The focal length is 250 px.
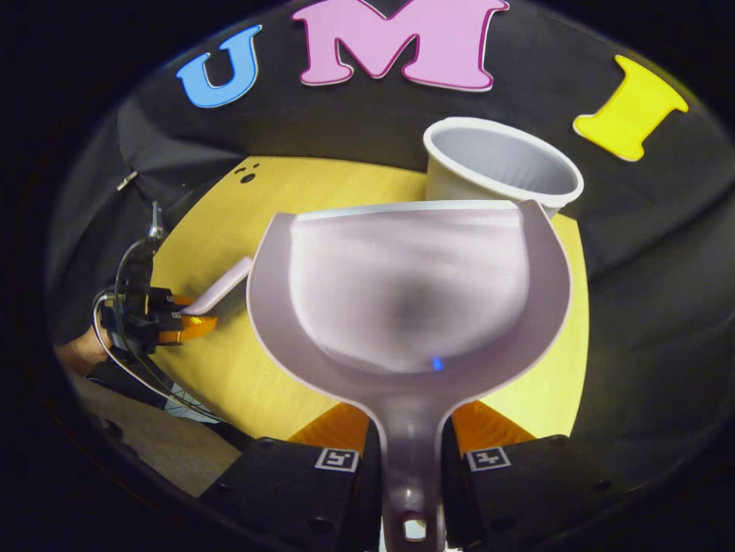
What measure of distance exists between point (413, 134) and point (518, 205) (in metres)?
0.42

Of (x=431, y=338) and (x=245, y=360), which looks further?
(x=245, y=360)

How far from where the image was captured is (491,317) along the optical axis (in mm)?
150

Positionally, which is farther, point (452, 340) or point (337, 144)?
point (337, 144)

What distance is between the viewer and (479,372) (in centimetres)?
12.5

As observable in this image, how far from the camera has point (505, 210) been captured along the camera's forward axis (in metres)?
0.16

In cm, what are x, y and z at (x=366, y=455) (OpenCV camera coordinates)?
(-0.5, 8.0, 7.3)

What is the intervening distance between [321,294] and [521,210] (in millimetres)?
174

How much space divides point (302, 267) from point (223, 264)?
42.6 centimetres

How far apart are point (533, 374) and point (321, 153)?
81.0 centimetres

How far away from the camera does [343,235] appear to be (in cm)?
19.1

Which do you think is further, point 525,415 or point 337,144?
point 337,144

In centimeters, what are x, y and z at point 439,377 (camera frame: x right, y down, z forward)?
(4.3, 7.2, 13.6)

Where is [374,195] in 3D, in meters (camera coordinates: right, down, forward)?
(0.012, -0.219, 0.565)

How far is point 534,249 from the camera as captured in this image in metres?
0.14

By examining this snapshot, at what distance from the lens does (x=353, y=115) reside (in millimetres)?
451

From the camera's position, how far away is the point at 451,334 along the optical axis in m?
0.15

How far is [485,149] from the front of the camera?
0.35 meters

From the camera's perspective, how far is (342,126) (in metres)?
0.50

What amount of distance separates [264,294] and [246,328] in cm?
31.8

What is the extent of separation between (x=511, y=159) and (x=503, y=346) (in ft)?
1.31

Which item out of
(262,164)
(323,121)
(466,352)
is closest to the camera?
(466,352)

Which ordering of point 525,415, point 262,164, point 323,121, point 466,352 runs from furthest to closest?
point 262,164, point 323,121, point 525,415, point 466,352
